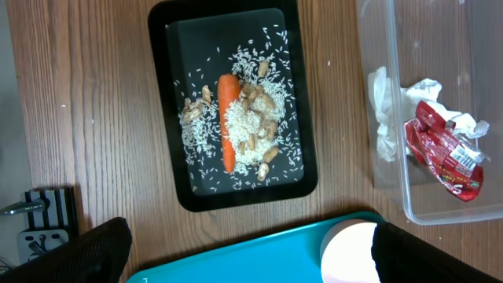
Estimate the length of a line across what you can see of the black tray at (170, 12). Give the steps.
True size ~ 20.1 cm
Edge pixels: (163, 109), (305, 89)
Apparent size = sqrt((305 - 163)**2 + (109 - 89)**2) = 143 px
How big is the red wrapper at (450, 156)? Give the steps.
True size ~ 11.9 cm
Edge pixels: (412, 118), (481, 187)
Apparent size = sqrt((481 - 412)**2 + (187 - 118)**2) = 98 px
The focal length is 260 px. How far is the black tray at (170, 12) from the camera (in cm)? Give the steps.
Distance from the camera = focal length * true size / apparent size = 260 * 20.1 / 143 = 36.5 cm
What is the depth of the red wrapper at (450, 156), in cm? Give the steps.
Distance from the camera = focal length * true size / apparent size = 260 * 11.9 / 98 = 31.6 cm
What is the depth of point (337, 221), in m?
0.372
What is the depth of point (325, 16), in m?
0.354
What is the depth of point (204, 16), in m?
0.347
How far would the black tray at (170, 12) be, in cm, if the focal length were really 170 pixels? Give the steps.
Distance from the camera = focal length * true size / apparent size = 170 * 20.1 / 143 = 23.9 cm
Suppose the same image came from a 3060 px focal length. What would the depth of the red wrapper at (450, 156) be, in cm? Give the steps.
Distance from the camera = focal length * true size / apparent size = 3060 * 11.9 / 98 = 371.6 cm
